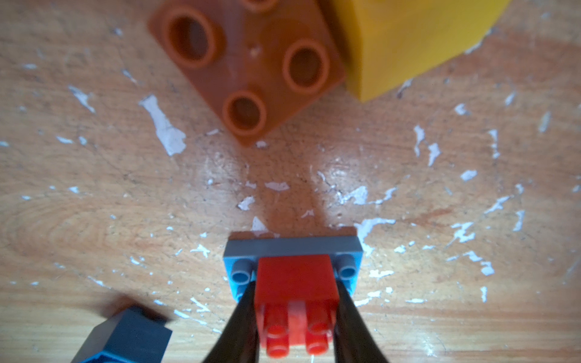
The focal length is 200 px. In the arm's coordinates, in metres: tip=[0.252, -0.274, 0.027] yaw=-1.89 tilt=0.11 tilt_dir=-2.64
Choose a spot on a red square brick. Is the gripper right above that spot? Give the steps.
Red square brick: at (297, 289)
Where the gripper would land: (293, 290)
Error right in the picture ≈ 0.001 m
Error up in the picture ≈ 0.017 m
Picture right, in the arm's axes = (cos(yaw), sin(yaw)) = (cos(-1.89), sin(-1.89)) = (-0.314, -0.949)
Picture up, in the arm's axes = (-sin(yaw), cos(yaw)) = (0.949, -0.314)
Move = error right · picture right + error up · picture up = 0.001 · (-0.314, -0.949) + 0.017 · (0.949, -0.314) = (0.016, -0.006) m
Target = tip + move = (0.252, -0.274) + (0.016, -0.006) = (0.268, -0.280) m
Length of the move = √(0.016² + (-0.006)²) = 0.017 m
Lined up (within 0.02 m)? 0.017 < 0.02, so yes
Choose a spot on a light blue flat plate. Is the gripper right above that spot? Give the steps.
Light blue flat plate: at (292, 248)
Where the gripper would land: (293, 290)
Error right in the picture ≈ 0.001 m
Error up in the picture ≈ 0.017 m
Picture right, in the arm's axes = (cos(yaw), sin(yaw)) = (cos(-1.89), sin(-1.89)) = (-0.314, -0.949)
Picture up, in the arm's axes = (-sin(yaw), cos(yaw)) = (0.949, -0.314)
Move = error right · picture right + error up · picture up = 0.001 · (-0.314, -0.949) + 0.017 · (0.949, -0.314) = (0.016, -0.006) m
Target = tip + move = (0.252, -0.274) + (0.016, -0.006) = (0.268, -0.280) m
Length of the move = √(0.016² + (-0.006)²) = 0.017 m
Lined up (within 0.02 m)? 0.017 < 0.02, so yes
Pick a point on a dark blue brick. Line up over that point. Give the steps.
Dark blue brick: at (126, 336)
Where the gripper would land: (293, 290)
Error right in the picture ≈ -0.089 m
Error up in the picture ≈ -0.031 m
Picture right, in the arm's axes = (cos(yaw), sin(yaw)) = (cos(-1.89), sin(-1.89)) = (-0.314, -0.949)
Picture up, in the arm's axes = (-sin(yaw), cos(yaw)) = (0.949, -0.314)
Move = error right · picture right + error up · picture up = -0.089 · (-0.314, -0.949) + (-0.031) · (0.949, -0.314) = (-0.001, 0.094) m
Target = tip + move = (0.252, -0.274) + (-0.001, 0.094) = (0.251, -0.180) m
Length of the move = √((-0.001)² + 0.094²) = 0.094 m
Lined up before the move (within 0.02 m)? 0.094 ≥ 0.02, so no
